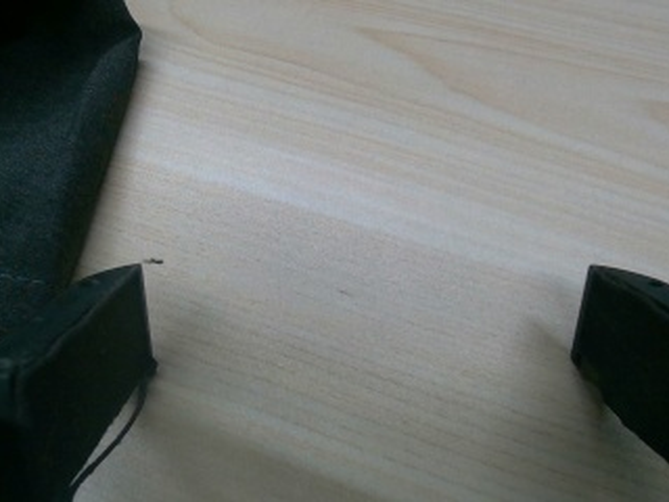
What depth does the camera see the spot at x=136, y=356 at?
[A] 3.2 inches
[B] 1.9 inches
A
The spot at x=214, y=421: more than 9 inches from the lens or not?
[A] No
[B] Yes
A
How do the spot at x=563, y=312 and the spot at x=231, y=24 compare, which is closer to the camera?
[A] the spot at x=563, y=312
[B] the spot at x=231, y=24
A
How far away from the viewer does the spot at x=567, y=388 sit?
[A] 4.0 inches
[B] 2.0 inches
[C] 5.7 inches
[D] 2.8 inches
A
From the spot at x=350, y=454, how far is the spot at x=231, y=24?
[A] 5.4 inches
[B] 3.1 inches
A
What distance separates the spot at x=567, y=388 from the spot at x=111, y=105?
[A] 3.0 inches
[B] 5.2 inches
B
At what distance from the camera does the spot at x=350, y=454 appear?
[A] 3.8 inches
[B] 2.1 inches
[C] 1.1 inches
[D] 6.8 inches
A
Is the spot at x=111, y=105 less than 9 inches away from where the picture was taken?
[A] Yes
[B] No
A
